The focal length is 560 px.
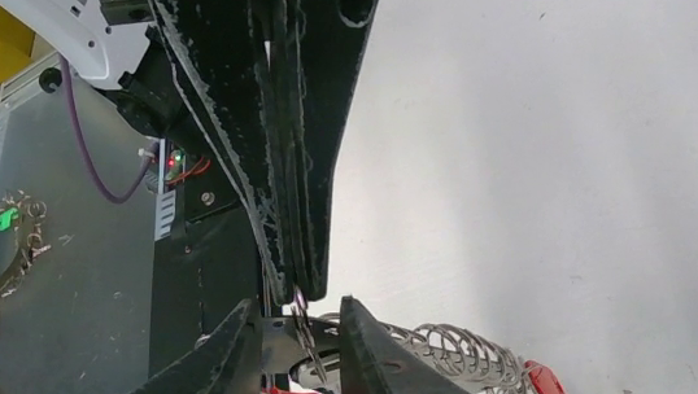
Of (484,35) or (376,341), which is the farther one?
(484,35)

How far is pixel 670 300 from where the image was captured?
1.165 ft

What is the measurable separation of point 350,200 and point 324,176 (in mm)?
361

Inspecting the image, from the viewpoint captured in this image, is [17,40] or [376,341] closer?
[376,341]

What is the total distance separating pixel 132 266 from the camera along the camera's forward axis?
1.926ft

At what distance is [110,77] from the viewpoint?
1.599 ft

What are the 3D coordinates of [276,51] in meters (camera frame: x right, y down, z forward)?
(-0.016, -0.031, 0.121)

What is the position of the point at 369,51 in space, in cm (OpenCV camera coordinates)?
(1.8, -14.2, 56.5)

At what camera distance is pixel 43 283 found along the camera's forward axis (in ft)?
2.121

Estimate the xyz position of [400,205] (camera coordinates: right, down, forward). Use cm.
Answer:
(4.1, 0.8, 47.2)

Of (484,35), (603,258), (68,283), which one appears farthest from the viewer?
(68,283)

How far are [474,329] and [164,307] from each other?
308 mm

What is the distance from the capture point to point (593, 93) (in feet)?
1.440

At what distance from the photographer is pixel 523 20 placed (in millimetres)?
498

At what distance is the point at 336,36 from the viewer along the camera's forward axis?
0.395 feet

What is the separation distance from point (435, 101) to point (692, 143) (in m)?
0.194

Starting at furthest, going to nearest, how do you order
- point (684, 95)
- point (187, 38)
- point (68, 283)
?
1. point (68, 283)
2. point (684, 95)
3. point (187, 38)

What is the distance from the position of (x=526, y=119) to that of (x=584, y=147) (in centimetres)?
5.1

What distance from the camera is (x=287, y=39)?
119 mm

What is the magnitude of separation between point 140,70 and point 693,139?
46.4 centimetres

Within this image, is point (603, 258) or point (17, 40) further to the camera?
point (17, 40)

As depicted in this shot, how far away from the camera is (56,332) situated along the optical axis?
599 millimetres

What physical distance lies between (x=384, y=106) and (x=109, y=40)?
0.247 meters
